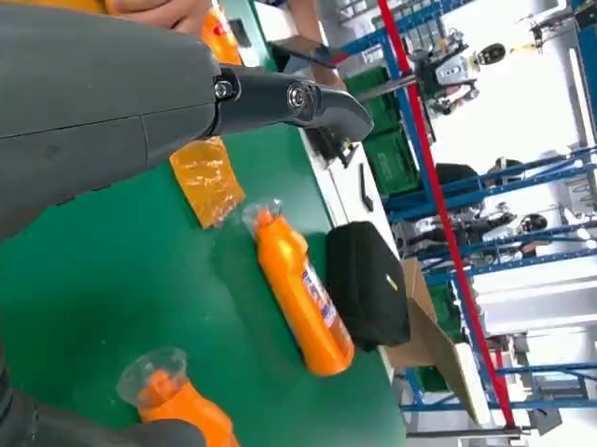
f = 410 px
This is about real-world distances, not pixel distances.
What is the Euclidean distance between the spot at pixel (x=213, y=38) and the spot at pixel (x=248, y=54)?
~243 mm
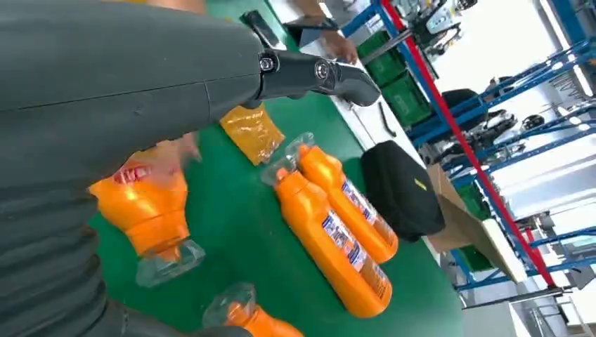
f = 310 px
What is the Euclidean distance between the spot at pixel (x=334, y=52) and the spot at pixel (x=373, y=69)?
~1611 mm
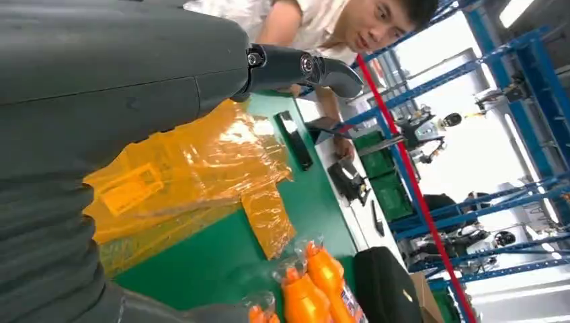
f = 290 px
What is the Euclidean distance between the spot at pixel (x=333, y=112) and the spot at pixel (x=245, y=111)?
~667 mm
